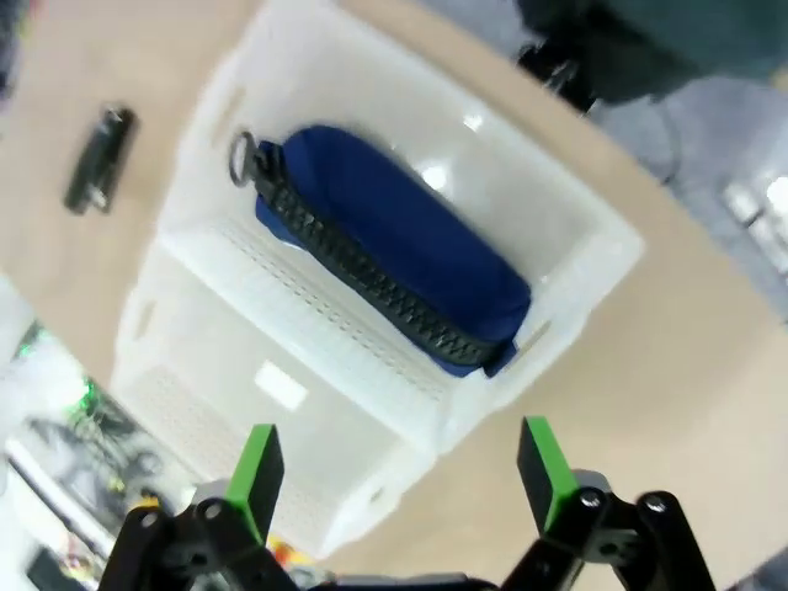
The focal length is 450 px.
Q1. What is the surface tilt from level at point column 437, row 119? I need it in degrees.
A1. 0

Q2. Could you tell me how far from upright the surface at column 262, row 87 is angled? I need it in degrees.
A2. 8

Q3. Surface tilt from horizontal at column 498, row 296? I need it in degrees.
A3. 64

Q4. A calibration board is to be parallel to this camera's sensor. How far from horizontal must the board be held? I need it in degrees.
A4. 24

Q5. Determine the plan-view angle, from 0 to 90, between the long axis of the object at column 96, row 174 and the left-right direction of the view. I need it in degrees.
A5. 58

